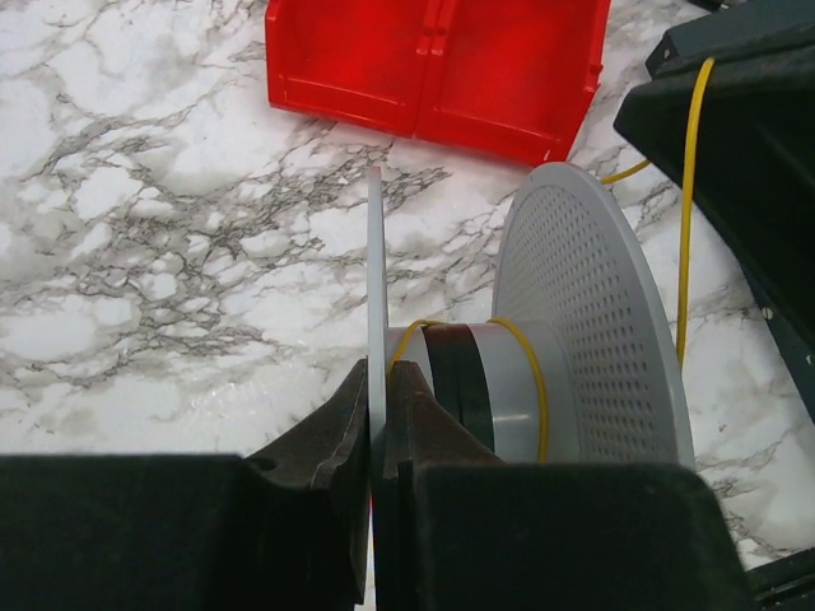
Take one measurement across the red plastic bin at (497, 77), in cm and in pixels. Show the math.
True span ≈ 24.7 cm
Edge pixels: (269, 82), (597, 82)
Span in the image = 597 - 269 = 328 px
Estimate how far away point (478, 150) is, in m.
0.40
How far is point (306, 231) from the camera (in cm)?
41.7
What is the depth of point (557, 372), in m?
0.17
